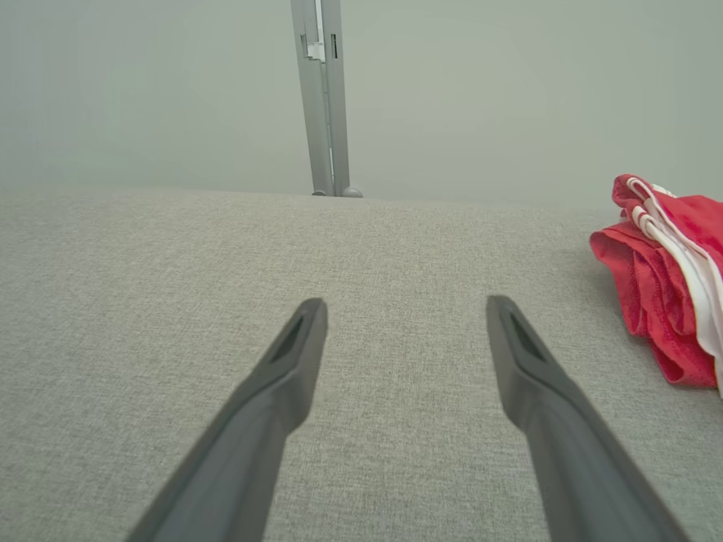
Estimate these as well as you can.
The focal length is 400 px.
1. I want the depth gap: how far behind pixel (434, 514) is pixel (143, 26)? (Unit: inches) Digits only.
20.3
2. How far is pixel (42, 104) from pixel (57, 382)? (Unit: inches) Digits only.
31.2
3. Estimate how far pixel (550, 427) lies from pixel (434, 514) in the physical scene. (Unit: inches) Digits only.
5.1
4. What depth would a depth sensor at the camera report for pixel (42, 104)? (Unit: inches) Digits only.
31.0
